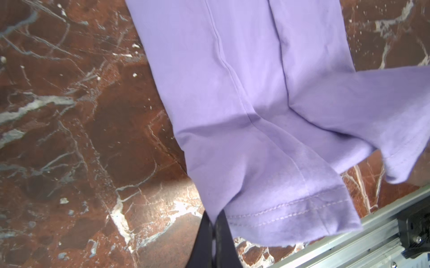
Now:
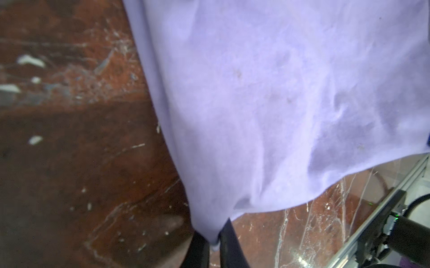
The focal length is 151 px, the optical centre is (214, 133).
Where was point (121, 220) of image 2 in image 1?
[163, 118]
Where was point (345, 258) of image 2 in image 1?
[381, 234]
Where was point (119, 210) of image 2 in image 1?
[162, 113]
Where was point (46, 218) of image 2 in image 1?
[136, 109]
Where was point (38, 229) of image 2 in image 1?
[133, 113]
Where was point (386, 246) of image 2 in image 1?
out of view
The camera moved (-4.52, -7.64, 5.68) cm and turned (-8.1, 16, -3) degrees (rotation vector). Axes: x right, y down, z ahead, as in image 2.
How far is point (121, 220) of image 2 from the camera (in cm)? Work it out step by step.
Match in image 1: (163, 118)
Lens distortion: small, but non-square pixels can throw off triangulation
Depth ~ 7.1 cm
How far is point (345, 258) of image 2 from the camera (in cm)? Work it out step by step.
Match in image 1: (381, 234)
Lens distortion: small, but non-square pixels can throw off triangulation
Depth ~ 24.5 cm
